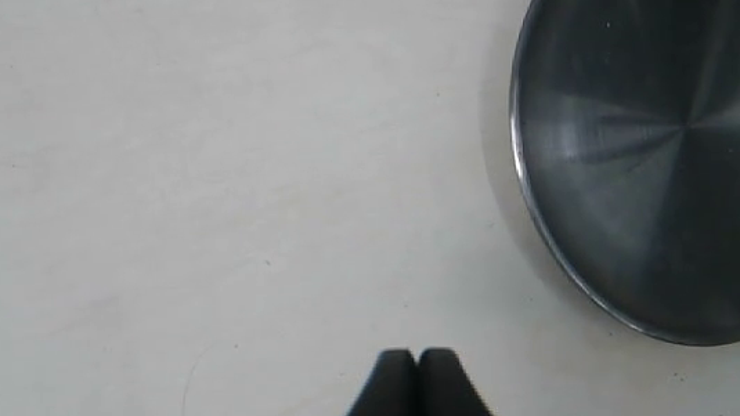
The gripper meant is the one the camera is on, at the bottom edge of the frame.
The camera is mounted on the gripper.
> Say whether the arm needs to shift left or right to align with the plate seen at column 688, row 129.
right
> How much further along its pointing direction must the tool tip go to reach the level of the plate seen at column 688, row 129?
8.4 in
